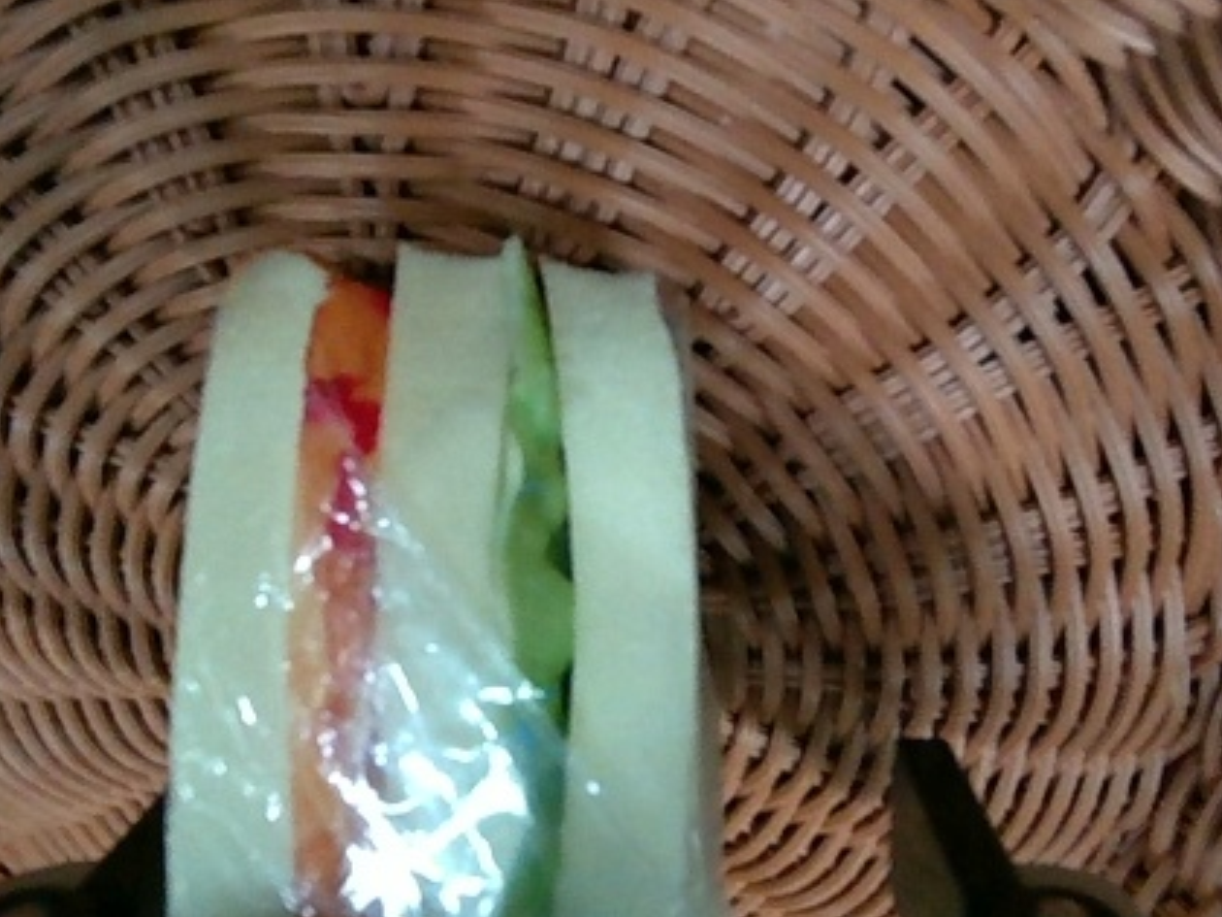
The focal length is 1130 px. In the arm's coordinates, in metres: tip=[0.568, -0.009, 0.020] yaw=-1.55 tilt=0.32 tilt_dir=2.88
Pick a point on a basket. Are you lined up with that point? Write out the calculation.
Basket: pixel (1077, 77)
Spot straight below the gripper: (595, 737)
Gap right in the picture ≈ 0.055 m
Gap up in the picture ≈ 0.097 m
Picture right, in the arm's axes = (cos(yaw), sin(yaw)) = (cos(-1.55), sin(-1.55)) = (0.021, -1.000)
Picture up, in the arm's axes = (-sin(yaw), cos(yaw)) = (1.000, 0.021)
Move = gap right * picture right + gap up * picture up = 0.055 * (0.021, -1.000) + 0.097 * (1.000, 0.021) = (0.098, -0.053) m
New position = tip + move = (0.568, -0.009) + (0.098, -0.053) = (0.666, -0.062) m
Distance to move = sqrt(0.098^2 + (-0.053)^2) = 0.111 m
Lined up (within 0.02 m)? 0.111 >= 0.02, so no
